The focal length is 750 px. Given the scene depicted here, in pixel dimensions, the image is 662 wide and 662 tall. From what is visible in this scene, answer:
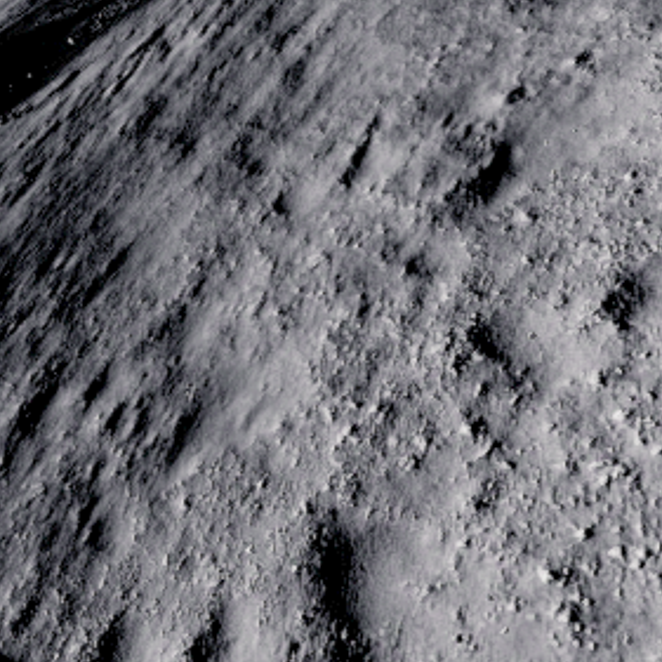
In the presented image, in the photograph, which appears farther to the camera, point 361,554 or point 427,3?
point 427,3

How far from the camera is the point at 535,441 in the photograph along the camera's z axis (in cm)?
575

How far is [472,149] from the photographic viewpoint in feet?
28.0

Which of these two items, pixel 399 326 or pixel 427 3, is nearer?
pixel 399 326

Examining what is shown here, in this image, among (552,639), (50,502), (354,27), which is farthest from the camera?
(354,27)

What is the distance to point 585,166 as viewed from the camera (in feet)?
24.6

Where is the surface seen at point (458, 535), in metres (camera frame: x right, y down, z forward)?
(0.82, 1.42, 5.53)

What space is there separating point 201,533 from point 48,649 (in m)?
1.78

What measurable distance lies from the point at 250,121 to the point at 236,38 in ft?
13.3

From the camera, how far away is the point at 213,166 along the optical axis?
11.6 meters

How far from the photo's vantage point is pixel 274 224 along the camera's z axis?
9553 millimetres

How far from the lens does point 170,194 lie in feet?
38.2

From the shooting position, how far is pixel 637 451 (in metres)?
5.36

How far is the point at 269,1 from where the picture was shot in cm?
1572

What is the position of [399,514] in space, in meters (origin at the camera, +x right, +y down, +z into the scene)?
(0.45, 1.37, 5.86)

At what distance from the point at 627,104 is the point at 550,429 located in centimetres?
367

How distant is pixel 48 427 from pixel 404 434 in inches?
189

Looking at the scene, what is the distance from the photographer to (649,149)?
7213 millimetres

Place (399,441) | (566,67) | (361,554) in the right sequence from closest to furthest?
1. (361,554)
2. (399,441)
3. (566,67)

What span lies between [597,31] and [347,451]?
5.54 meters

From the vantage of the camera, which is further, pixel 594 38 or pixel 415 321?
pixel 594 38

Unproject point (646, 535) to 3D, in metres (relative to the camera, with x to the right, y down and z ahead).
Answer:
(1.80, 1.21, 4.96)

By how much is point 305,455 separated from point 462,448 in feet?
4.57
